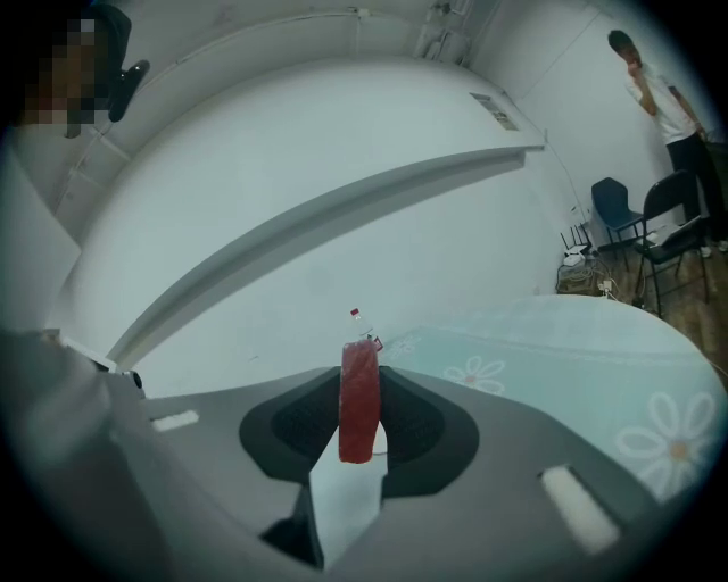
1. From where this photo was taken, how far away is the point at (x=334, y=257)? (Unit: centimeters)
That's 86.7 centimeters.
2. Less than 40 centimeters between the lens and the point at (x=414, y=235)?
No.
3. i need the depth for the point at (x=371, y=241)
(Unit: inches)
35.3 inches.
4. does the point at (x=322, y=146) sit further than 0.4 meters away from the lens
Yes.
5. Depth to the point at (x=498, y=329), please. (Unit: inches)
I'd say 16.4 inches.
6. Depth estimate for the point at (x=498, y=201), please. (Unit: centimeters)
Estimated at 104.4 centimeters.
